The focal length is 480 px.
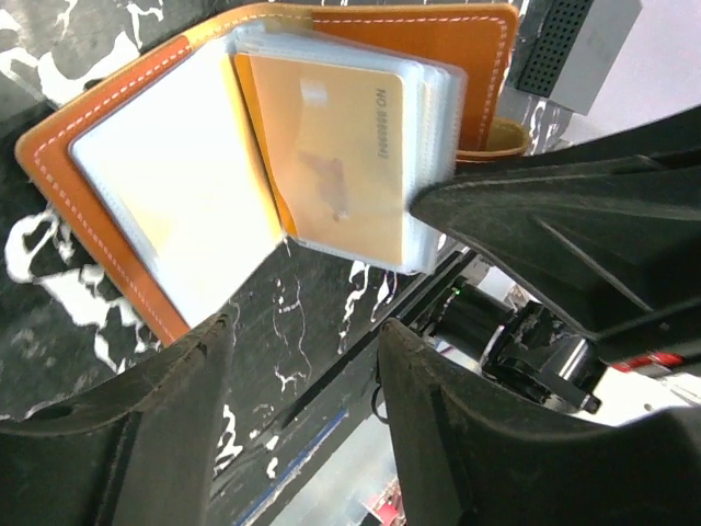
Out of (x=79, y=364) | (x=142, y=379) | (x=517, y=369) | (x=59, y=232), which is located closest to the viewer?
(x=142, y=379)

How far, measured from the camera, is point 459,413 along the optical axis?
0.244 feet

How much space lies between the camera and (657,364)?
163 millimetres

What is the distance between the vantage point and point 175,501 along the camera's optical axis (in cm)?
8.1

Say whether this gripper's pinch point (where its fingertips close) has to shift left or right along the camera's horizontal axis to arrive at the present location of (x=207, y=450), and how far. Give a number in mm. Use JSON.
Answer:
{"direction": "left", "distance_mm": 18}

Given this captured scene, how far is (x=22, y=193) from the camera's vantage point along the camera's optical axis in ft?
0.389

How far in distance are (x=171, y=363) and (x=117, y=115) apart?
6.9 centimetres

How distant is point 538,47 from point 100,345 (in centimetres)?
35.2

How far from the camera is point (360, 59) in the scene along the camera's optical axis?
12.8 cm

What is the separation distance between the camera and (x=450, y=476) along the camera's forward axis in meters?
0.069

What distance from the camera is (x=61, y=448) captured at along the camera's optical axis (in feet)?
0.142

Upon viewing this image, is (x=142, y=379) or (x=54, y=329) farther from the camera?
(x=54, y=329)

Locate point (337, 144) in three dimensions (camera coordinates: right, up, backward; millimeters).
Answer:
(-4, 38, -154)

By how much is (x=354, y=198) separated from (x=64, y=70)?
96mm

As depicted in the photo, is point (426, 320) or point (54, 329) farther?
point (426, 320)

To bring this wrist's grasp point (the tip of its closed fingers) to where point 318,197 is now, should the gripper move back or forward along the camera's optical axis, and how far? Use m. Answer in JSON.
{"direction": "forward", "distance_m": 0.031}

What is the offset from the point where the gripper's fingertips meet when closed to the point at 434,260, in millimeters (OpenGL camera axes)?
(47, 20, -39)

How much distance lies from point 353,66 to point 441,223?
5.9cm

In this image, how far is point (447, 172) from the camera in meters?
0.152

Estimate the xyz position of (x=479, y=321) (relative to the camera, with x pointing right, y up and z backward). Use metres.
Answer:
(0.117, -0.054, -0.443)

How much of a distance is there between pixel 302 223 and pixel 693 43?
0.481 metres

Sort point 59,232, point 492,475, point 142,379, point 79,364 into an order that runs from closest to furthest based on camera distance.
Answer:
point 492,475 → point 142,379 → point 59,232 → point 79,364

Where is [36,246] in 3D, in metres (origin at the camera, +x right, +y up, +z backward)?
(-0.090, 0.005, -0.128)

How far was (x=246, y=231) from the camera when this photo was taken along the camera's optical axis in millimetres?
188

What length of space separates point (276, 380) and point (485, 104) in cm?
20.4

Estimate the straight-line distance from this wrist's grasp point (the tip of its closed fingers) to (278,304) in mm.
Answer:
102
